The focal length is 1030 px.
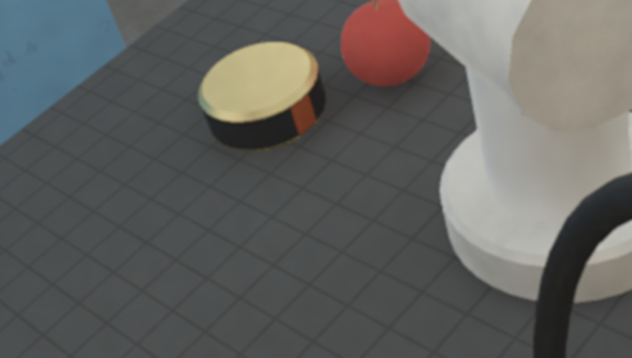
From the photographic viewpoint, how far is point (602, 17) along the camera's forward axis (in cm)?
44.6

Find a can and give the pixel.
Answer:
(262, 96)

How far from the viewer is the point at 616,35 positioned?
45.5cm

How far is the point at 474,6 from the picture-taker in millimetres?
452

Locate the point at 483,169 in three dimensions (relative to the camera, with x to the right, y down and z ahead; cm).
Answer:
(9.2, -0.5, 58.4)

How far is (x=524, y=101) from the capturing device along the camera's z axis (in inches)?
17.88

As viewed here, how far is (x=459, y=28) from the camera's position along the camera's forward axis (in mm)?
469

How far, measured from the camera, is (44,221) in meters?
0.696

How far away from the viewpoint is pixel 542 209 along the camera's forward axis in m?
0.540

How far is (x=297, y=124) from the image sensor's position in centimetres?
68.7

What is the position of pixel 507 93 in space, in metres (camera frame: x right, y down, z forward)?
(0.083, -0.037, 0.457)
